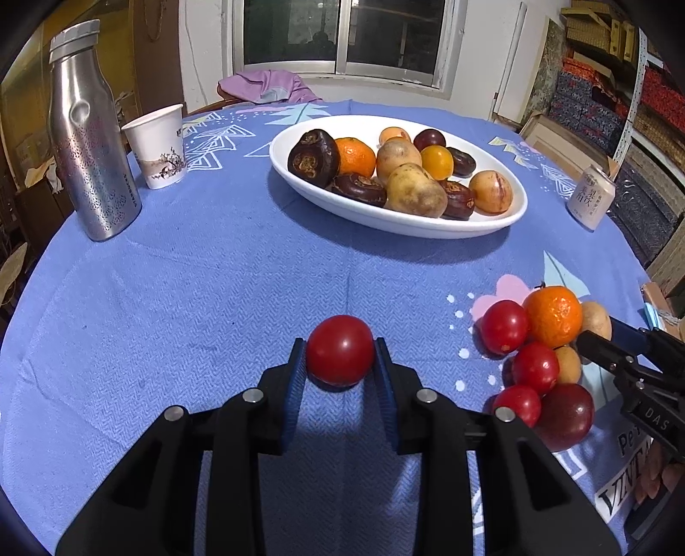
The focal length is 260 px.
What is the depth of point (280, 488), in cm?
8.5
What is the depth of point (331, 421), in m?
0.11
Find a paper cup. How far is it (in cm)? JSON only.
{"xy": [158, 145], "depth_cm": 19.4}
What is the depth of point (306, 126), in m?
0.27
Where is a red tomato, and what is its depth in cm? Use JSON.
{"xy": [340, 350], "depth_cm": 10.5}
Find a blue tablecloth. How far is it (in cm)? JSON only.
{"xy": [192, 299], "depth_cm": 14.4}
